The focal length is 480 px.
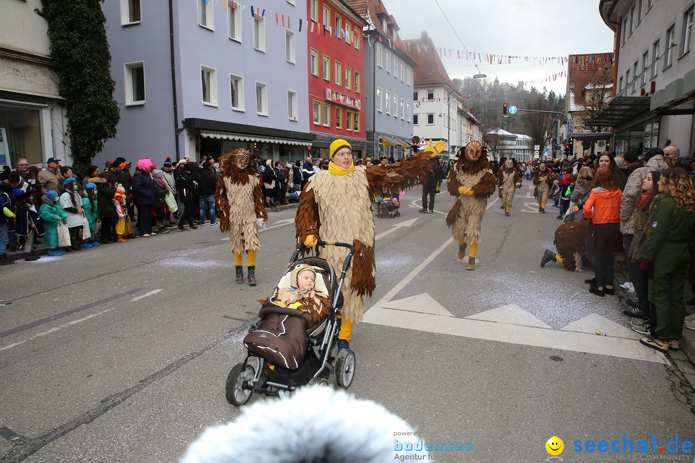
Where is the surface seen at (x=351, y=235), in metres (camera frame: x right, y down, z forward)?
(0.04, 0.03, 4.43)

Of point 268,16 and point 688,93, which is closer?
point 688,93

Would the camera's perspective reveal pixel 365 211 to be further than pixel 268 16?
No

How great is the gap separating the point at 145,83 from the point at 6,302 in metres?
15.8

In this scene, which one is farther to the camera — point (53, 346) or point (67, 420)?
point (53, 346)

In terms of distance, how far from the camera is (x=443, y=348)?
188 inches

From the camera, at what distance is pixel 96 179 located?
11195 millimetres

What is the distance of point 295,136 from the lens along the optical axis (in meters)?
26.9

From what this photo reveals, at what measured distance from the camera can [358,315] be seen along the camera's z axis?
14.7ft

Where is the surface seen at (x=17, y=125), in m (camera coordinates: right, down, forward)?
(-10.16, -3.25, 14.69)

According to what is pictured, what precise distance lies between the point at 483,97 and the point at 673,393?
17.3 meters

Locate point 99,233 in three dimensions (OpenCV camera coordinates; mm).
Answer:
(-6357, 58, 12242)

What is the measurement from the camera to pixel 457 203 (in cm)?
862

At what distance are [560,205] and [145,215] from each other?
43.1 ft

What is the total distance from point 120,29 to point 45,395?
20.6 metres

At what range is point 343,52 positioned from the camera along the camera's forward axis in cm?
3475

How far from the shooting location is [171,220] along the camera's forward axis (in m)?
14.6

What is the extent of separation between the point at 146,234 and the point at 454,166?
27.0ft

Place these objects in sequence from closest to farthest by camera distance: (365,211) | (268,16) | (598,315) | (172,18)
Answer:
(365,211)
(598,315)
(172,18)
(268,16)

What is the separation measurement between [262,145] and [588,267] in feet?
62.8

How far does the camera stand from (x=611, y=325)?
5516mm

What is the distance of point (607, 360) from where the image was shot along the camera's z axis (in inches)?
177

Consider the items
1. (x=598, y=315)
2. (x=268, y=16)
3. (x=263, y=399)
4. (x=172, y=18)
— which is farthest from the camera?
(x=268, y=16)
